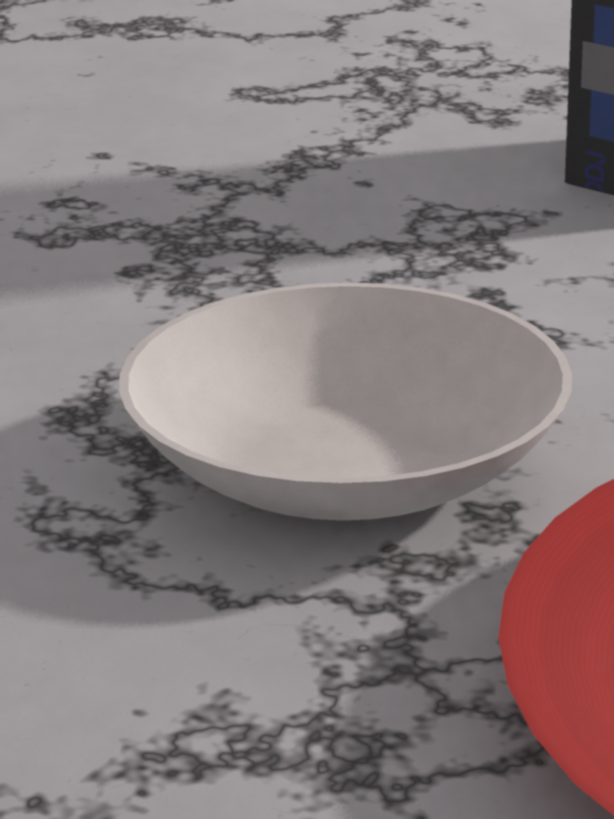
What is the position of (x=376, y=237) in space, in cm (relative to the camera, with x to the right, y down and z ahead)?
(2.8, -6.9, 93.3)

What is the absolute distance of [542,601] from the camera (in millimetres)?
644

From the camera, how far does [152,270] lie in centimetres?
90.6

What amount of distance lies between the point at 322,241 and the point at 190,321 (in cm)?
15.5

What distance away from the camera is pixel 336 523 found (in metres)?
0.73

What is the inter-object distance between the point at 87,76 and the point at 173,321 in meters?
0.36

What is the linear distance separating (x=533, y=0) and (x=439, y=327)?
462mm

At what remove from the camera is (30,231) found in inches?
37.16

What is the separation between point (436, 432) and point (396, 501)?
0.08 m

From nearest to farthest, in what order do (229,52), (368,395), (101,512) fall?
(101,512), (368,395), (229,52)

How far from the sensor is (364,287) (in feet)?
2.65

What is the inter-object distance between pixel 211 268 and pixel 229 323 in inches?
4.53

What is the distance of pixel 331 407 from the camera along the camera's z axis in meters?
0.79

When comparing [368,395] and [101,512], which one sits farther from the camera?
[368,395]

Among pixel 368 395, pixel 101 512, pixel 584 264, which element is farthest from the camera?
pixel 584 264

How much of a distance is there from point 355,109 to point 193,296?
217 mm

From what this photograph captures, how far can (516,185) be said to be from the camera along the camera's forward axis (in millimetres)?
981

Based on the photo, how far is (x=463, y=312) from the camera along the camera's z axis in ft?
2.61

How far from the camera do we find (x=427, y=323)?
31.50 inches

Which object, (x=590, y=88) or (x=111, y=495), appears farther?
(x=590, y=88)

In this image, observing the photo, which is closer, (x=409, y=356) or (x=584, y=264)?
(x=409, y=356)

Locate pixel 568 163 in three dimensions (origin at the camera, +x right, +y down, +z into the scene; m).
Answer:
(0.110, -0.103, 0.977)

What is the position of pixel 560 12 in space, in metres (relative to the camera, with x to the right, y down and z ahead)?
(0.130, -0.204, 1.196)
